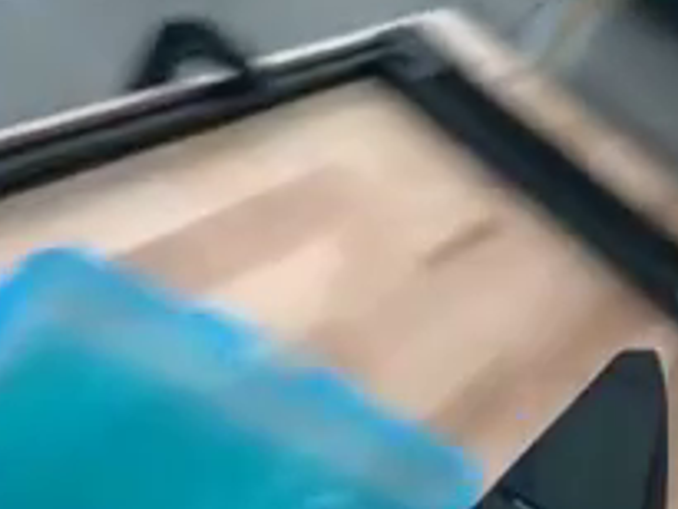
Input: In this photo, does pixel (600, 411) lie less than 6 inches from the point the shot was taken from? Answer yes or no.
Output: yes
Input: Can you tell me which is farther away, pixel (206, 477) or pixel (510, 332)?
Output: pixel (510, 332)
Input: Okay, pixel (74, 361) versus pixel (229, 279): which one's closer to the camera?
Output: pixel (74, 361)
